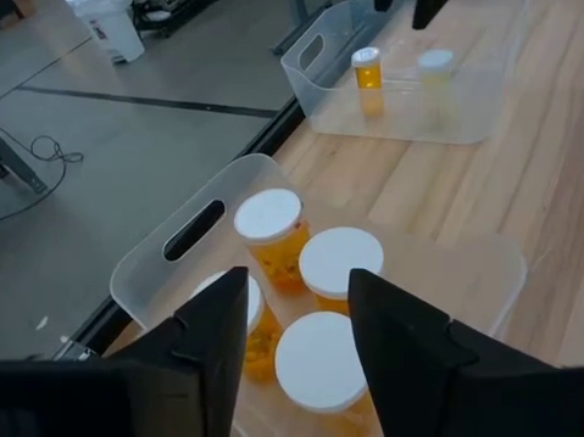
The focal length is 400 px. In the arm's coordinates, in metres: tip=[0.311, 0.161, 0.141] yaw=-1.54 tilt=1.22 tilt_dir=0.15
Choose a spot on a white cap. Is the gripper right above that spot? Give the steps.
White cap: at (320, 370)
Where the gripper would land: (357, 413)
Offset right in the image ≈ -0.013 m
Offset up in the image ≈ 0.021 m
Image right, in the arm's axes = (cos(yaw), sin(yaw)) = (cos(-1.54), sin(-1.54)) = (0.031, -1.000)
Image up, in the arm's axes = (-sin(yaw), cos(yaw)) = (1.000, 0.031)
Move = offset right × image right + offset up × image up = -0.013 × (0.031, -1.000) + 0.021 × (1.000, 0.031) = (0.021, 0.014) m
New position = tip + move = (0.311, 0.161) + (0.021, 0.014) = (0.332, 0.175) m
Distance to move = √(0.021² + 0.014²) = 0.025 m
Lined up (within 0.02 m)? 0.025 ≥ 0.02, so no
